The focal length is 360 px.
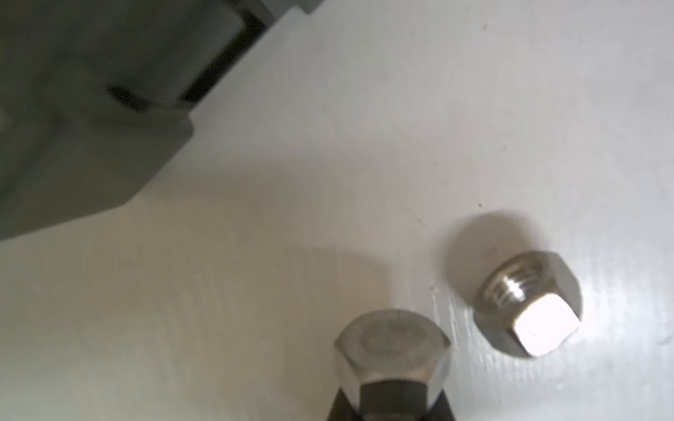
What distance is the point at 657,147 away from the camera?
8.0 centimetres

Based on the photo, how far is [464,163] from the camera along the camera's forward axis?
90 millimetres

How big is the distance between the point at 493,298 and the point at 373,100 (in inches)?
2.19

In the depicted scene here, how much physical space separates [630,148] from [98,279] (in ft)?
0.482

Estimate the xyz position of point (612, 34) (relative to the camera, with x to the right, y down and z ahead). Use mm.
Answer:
(67, -41, 78)

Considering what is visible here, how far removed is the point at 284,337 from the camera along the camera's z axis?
10.8cm

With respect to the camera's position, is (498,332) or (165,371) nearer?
(498,332)

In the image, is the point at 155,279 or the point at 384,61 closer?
the point at 384,61

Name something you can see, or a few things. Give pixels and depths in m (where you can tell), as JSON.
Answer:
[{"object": "silver screw", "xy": [392, 360]}, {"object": "silver nut", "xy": [527, 302], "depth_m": 0.074}]

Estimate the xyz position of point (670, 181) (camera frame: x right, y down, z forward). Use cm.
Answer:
(8.6, -0.7, 8.1)

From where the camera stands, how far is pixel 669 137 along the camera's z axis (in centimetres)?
7.9

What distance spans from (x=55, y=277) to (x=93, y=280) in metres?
0.011

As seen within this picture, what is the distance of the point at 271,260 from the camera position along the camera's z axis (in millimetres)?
104

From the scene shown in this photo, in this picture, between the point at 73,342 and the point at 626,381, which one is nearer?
the point at 626,381

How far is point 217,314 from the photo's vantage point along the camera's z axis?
0.110 meters

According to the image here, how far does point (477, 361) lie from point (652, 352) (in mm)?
49

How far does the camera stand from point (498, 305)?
0.267 feet

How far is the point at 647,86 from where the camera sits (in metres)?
0.078
